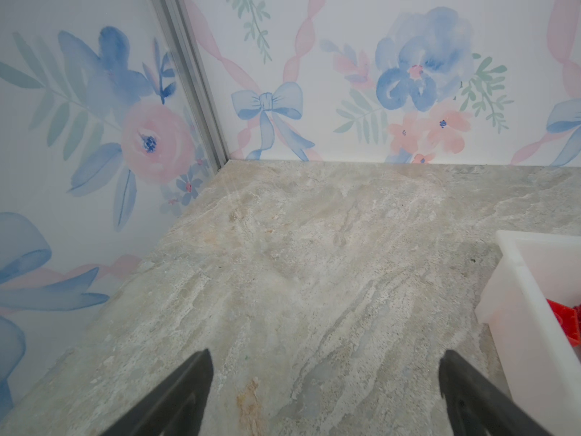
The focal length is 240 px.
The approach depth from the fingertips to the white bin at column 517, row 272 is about 8.2 cm.
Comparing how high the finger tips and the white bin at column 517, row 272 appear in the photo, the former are lower.
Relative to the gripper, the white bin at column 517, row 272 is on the right.
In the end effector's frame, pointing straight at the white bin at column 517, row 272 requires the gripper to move down.
